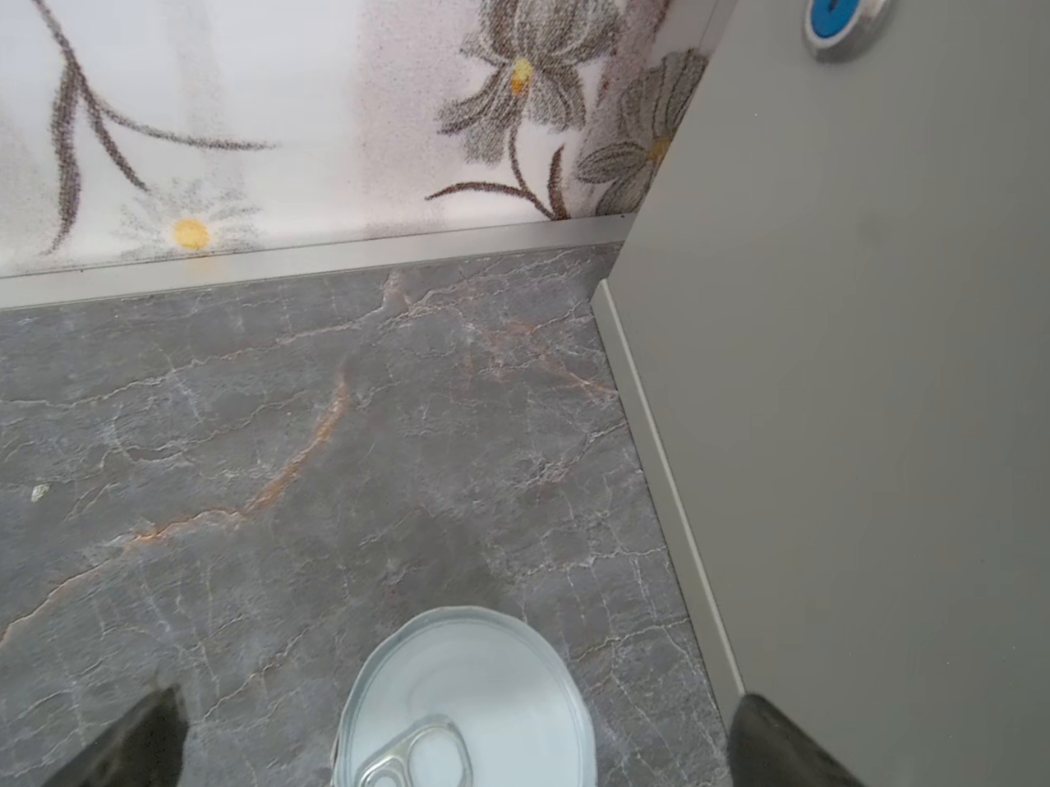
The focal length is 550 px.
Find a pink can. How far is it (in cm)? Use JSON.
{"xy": [470, 750], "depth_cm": 15.7}
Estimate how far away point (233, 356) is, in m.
0.277
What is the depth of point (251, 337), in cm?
28.2
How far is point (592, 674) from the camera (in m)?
0.225
